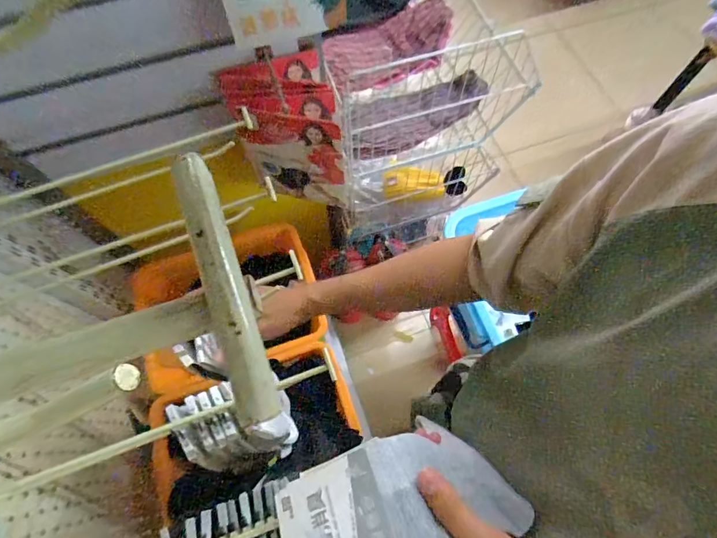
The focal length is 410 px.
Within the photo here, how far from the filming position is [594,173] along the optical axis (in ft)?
0.95

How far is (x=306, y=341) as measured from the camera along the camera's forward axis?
2.790ft

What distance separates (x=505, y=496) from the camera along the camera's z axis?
0.33 m

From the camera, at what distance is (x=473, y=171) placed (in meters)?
1.15

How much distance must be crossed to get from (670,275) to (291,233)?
762mm

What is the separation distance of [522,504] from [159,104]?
0.77 metres

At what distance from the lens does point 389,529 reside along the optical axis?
26.7 cm

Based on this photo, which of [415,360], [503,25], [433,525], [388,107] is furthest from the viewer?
[503,25]

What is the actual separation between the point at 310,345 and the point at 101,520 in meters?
0.43

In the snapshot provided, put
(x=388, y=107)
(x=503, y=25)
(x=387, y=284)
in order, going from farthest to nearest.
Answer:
(x=503, y=25) > (x=388, y=107) > (x=387, y=284)

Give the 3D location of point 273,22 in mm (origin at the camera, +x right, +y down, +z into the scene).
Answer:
(-116, -339, 569)

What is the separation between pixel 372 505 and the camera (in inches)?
10.90

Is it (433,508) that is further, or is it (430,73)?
(430,73)

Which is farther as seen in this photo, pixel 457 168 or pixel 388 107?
pixel 457 168

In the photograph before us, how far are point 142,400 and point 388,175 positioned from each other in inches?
32.02

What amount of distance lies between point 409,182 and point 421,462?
990mm

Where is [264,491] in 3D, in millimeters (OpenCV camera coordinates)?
(-94, 224, 417)

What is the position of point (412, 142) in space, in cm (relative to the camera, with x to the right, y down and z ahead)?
(12.8, -29.4, 95.6)

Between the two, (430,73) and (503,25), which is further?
(503,25)

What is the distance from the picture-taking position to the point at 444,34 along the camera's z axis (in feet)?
3.26

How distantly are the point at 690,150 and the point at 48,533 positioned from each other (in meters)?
0.79

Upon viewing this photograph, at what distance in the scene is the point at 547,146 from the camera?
1.77m

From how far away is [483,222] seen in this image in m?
0.46
